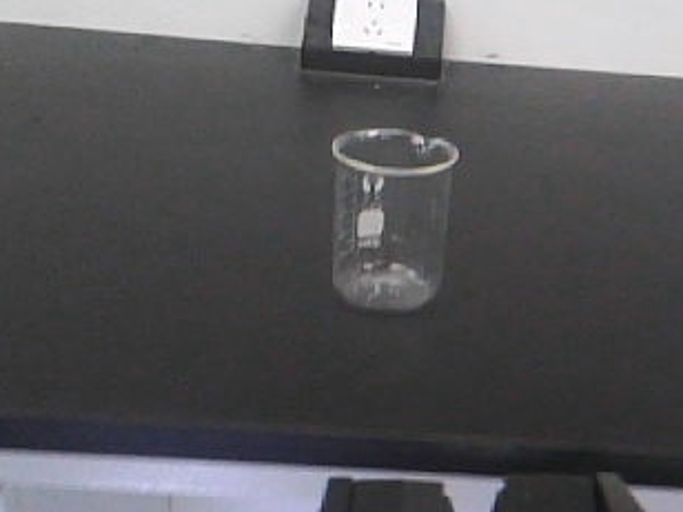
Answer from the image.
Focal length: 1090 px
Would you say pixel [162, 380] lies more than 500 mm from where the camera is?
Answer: Yes
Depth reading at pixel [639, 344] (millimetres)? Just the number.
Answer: 642
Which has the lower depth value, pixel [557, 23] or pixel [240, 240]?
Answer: pixel [240, 240]
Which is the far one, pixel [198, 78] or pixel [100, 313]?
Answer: pixel [198, 78]
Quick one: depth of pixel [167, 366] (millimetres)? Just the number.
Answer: 610
